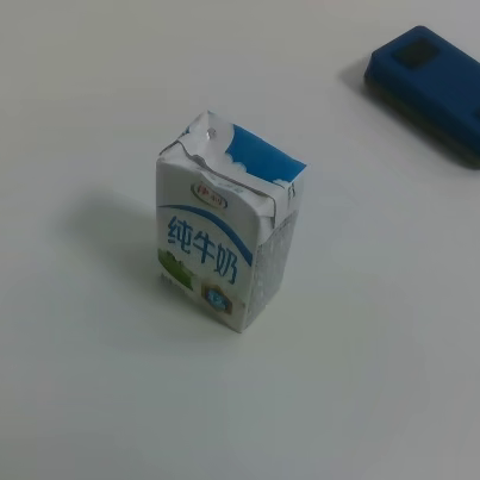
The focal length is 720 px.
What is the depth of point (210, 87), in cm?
52.0
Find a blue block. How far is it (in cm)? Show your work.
Position in the image: (454, 97)
Edge pixels: (426, 133), (475, 61)
Size in the image = sqrt((475 - 426)^2 + (133 - 61)^2) = 87 px
Physical size: about 6.1 cm
Depth = focal length * physical size / size in the image = 720 * 6.1 / 87 = 50.5 cm
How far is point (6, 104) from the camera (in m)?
0.51
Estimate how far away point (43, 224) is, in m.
0.45
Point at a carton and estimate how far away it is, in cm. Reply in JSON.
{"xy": [225, 238], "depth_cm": 36.2}
